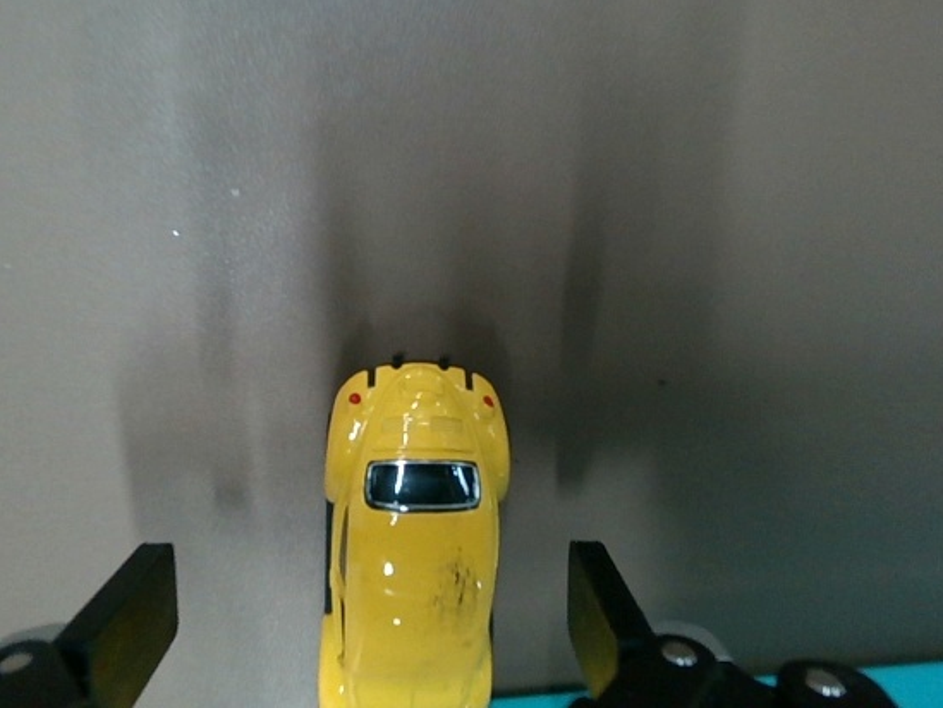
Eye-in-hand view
Tell me how to nudge the arm so it's aiming right at the yellow beetle car.
1) right by 1.1 centimetres, then down by 2.8 centimetres
2) right by 1.1 centimetres, then up by 2.8 centimetres
2
